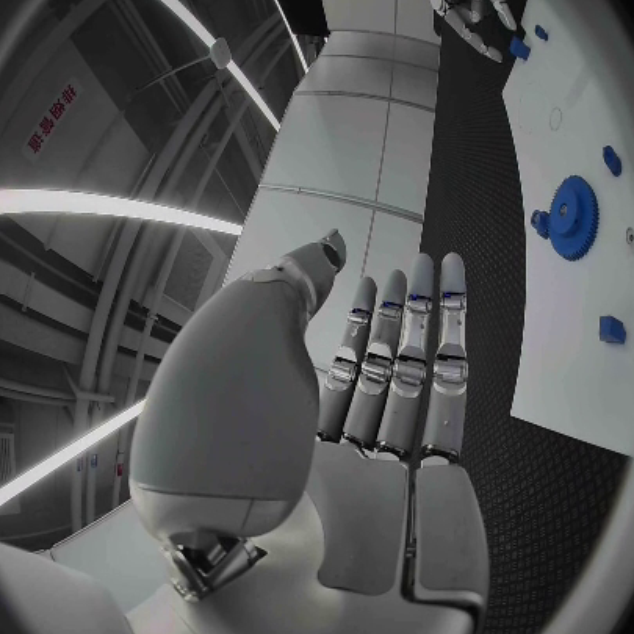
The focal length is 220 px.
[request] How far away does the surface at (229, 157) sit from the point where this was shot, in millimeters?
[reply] 2470 mm.
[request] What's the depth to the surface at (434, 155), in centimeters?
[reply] 49.1 cm.
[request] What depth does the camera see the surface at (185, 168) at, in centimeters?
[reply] 192.7 cm.
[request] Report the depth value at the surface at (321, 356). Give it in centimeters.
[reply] 111.5 cm.
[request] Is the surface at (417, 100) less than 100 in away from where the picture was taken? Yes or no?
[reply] Yes.
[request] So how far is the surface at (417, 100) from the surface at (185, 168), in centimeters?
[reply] 241.8 cm.
